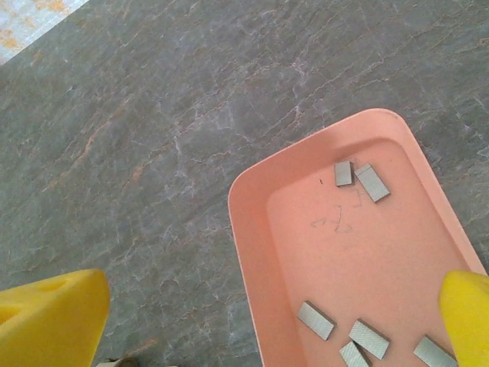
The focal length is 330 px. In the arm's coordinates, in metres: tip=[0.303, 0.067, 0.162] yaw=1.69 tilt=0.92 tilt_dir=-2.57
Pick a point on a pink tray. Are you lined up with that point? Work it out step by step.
Pink tray: pixel (315, 242)
Where the gripper would land, going straight down: (385, 282)
Offset right in the picture: about -0.047 m
Offset up in the picture: about 0.028 m
Picture right, in the arm's axes = (cos(yaw), sin(yaw)) = (cos(1.69), sin(1.69)) = (-0.119, 0.993)
Picture up, in the arm's axes = (-sin(yaw), cos(yaw)) = (-0.993, -0.119)
Move = offset right * picture right + offset up * picture up = -0.047 * (-0.119, 0.993) + 0.028 * (-0.993, -0.119) = (-0.022, -0.050) m
Target = tip + move = (0.303, 0.067) + (-0.022, -0.050) = (0.281, 0.017) m
Length of the move = sqrt((-0.022)^2 + (-0.050)^2) = 0.055 m
Lined up (within 0.02 m)? 0.055 >= 0.02, so no
